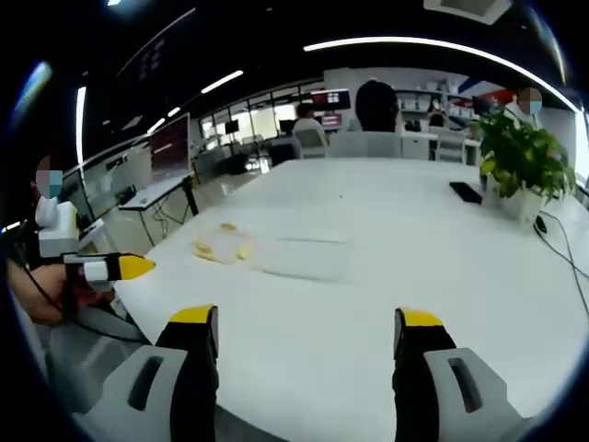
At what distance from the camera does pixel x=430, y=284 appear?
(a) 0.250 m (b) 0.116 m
(a) 0.250 m
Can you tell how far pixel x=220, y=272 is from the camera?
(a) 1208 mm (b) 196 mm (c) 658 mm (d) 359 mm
(d) 359 mm
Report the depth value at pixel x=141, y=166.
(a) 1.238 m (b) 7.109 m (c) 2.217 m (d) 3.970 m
(d) 3.970 m
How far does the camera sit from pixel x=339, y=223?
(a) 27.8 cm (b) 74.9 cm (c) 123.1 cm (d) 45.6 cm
(d) 45.6 cm
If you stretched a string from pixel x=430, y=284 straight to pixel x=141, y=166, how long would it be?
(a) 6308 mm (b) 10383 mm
(a) 6308 mm
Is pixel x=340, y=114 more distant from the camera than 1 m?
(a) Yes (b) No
(a) Yes
